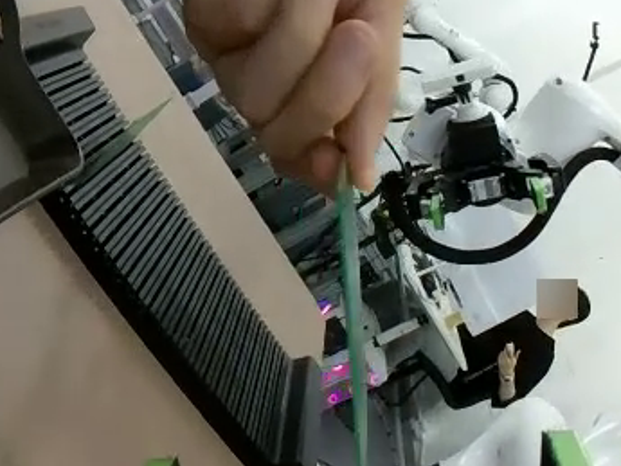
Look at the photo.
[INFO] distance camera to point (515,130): 0.77 m
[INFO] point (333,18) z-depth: 0.23 m
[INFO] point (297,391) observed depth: 0.68 m
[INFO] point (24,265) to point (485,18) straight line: 4.01 m
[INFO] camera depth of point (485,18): 3.95 m
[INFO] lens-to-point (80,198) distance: 0.50 m
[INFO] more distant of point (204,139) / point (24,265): point (204,139)
